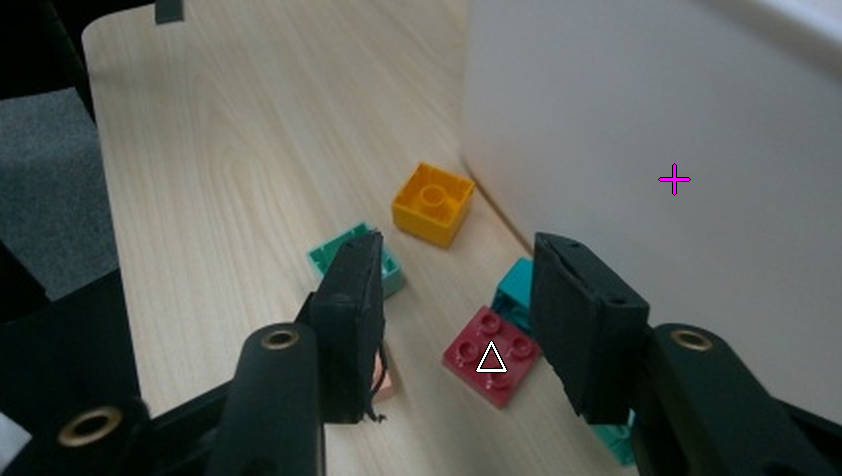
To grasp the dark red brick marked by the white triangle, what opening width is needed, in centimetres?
Approximately 3.2 cm.

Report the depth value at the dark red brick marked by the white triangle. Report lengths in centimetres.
Approximately 18.3 cm.

